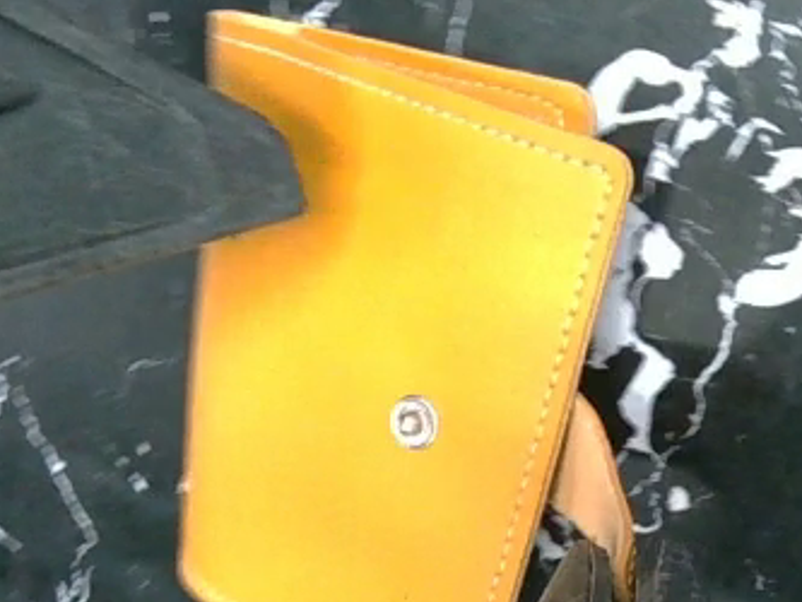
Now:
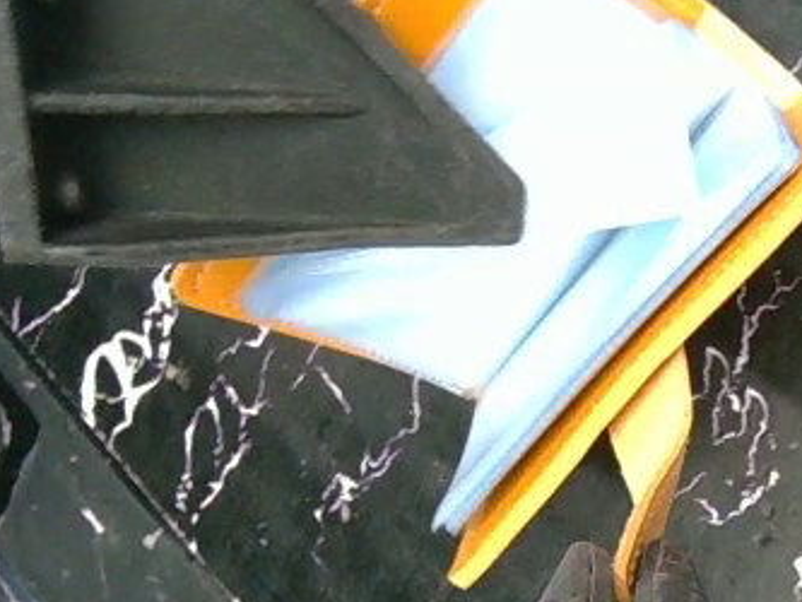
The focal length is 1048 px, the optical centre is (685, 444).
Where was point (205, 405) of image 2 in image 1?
out of view
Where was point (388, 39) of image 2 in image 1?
moved
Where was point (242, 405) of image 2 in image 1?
out of view
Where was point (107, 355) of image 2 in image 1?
out of view
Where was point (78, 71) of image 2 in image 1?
out of view
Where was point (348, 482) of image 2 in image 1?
out of view
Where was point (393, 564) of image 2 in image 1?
out of view
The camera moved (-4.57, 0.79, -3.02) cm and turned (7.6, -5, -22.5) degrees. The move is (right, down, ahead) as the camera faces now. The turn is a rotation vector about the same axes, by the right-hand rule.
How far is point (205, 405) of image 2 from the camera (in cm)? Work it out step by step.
Match in image 1: out of view, so can't triangulate
Estimated depth ≈ 30.0 cm
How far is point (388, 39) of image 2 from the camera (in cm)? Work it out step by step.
Match in image 1: it moved, so can't triangulate
Estimated depth ≈ 16.9 cm
